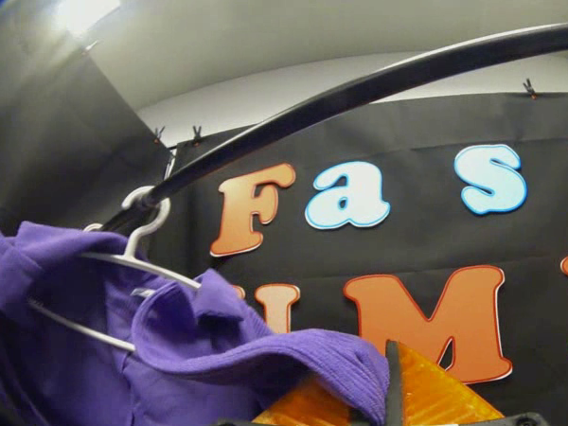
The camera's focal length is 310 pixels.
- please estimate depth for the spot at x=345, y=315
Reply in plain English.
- Roughly 26 inches.
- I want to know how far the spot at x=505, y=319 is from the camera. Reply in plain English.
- 20 inches from the camera.
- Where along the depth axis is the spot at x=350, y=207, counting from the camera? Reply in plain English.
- Close to 32 inches.
